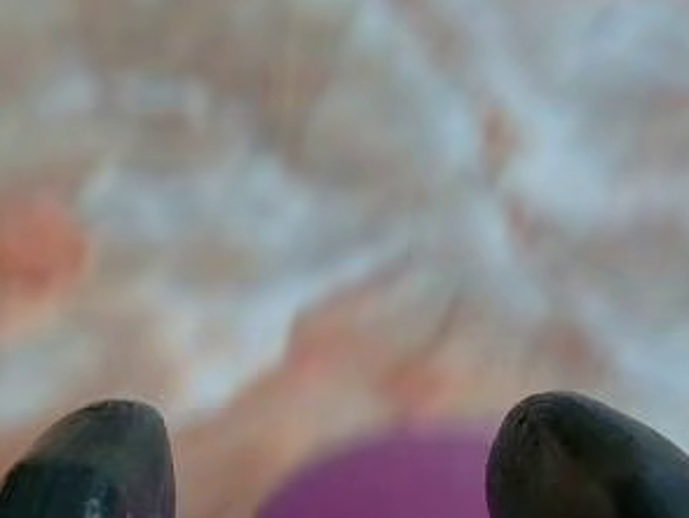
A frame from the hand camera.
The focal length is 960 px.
estimated depth of point [244, 73]: 40.4 cm
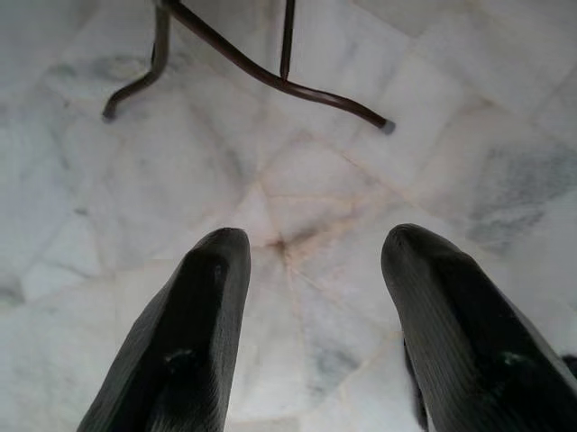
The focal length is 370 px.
estimated depth of point [387, 365]: 66.6 cm
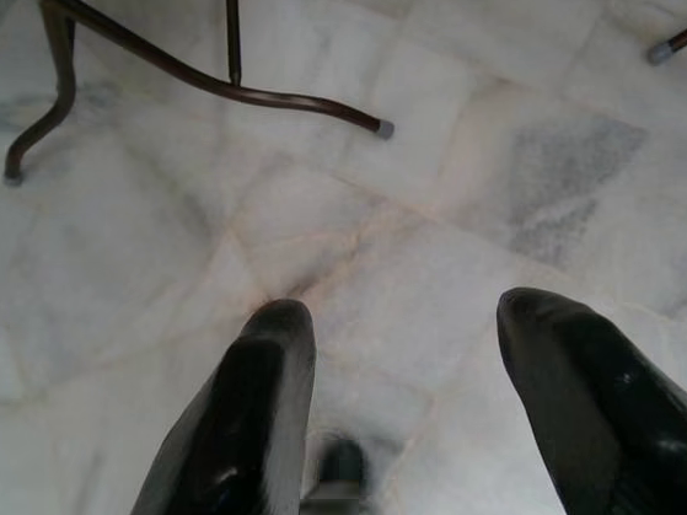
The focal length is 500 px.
estimated depth of point [429, 16]: 85.5 cm
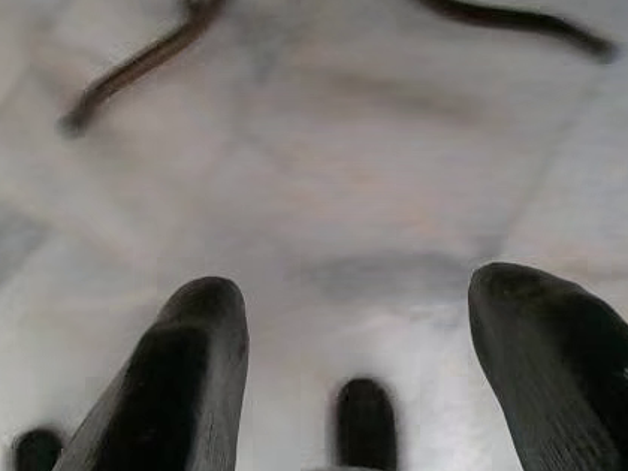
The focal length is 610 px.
estimated depth of point [408, 289]: 65.8 cm
